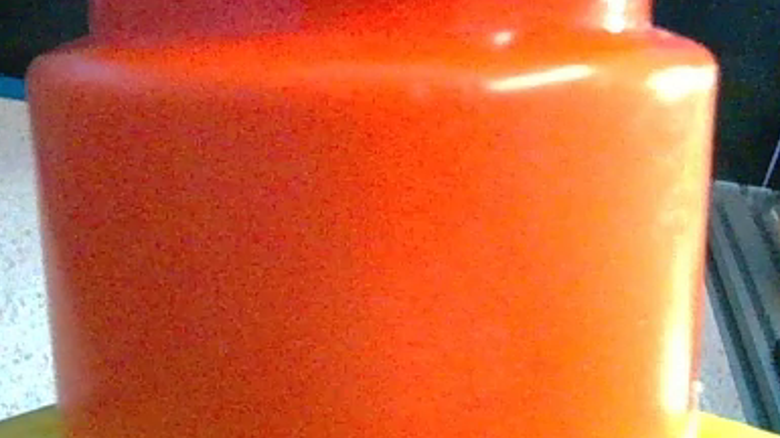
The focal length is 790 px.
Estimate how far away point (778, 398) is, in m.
0.482
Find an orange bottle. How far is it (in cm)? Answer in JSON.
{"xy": [375, 134], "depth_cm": 4.2}
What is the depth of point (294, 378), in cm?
4.5
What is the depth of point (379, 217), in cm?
4.3
